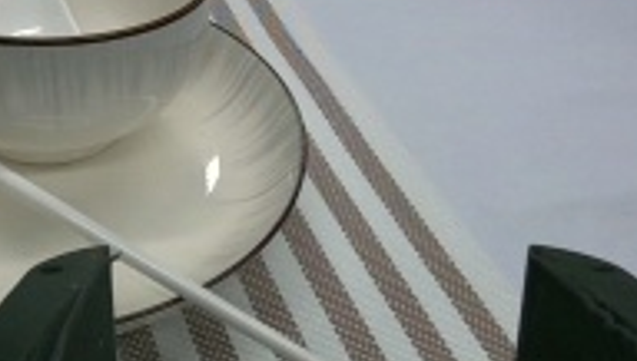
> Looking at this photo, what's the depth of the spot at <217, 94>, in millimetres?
283 mm
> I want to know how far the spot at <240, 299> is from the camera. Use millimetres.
231 mm
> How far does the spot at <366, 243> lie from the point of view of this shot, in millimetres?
264 mm
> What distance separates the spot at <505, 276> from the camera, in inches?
10.4 in
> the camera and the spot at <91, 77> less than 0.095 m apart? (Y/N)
N
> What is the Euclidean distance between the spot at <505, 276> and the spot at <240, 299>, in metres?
0.099 m
